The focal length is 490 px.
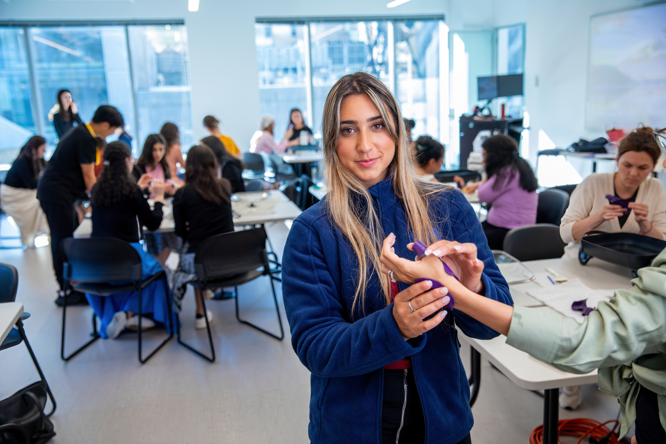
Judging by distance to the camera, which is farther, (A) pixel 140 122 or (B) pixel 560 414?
(A) pixel 140 122

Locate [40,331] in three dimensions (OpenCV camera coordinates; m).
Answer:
(-2.08, 0.78, 3.46)

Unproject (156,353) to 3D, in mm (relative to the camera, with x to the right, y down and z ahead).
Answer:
(-1134, 841, 3127)

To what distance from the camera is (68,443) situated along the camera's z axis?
2297 mm

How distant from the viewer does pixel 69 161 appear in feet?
12.2

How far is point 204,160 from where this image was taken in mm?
3197

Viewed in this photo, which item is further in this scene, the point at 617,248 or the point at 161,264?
the point at 161,264

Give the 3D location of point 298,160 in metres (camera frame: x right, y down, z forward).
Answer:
(-0.46, -0.82, 6.49)

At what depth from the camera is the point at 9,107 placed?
27.0ft

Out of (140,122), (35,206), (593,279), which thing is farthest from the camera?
(140,122)

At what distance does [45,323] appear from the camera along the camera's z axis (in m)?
3.59

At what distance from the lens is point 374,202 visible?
116cm

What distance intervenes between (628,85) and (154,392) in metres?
6.20

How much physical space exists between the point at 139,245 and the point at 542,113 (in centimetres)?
663

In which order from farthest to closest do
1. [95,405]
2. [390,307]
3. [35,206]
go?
[35,206] → [95,405] → [390,307]

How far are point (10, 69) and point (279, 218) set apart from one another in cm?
723

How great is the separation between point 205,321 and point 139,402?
2.59 ft

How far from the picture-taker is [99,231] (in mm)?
3160

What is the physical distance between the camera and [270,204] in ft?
13.0

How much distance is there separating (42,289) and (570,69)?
7071mm

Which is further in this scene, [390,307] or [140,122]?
[140,122]

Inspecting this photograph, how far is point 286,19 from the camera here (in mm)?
8773

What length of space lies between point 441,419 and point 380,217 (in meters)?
0.47
